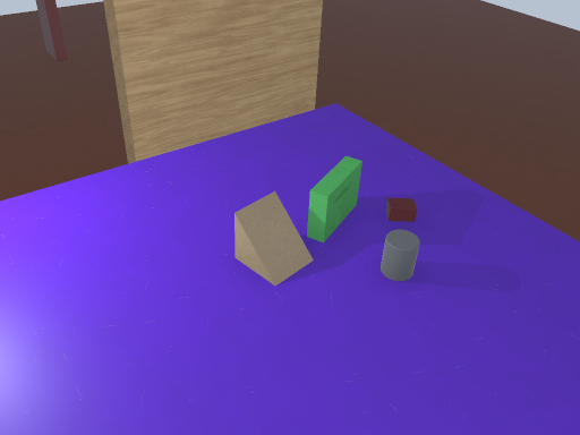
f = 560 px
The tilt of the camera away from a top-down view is 54 deg.
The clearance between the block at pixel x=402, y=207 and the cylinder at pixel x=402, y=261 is 10 centimetres.
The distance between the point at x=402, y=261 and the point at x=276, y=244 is 18 centimetres.
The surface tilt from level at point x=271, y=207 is 45 deg.
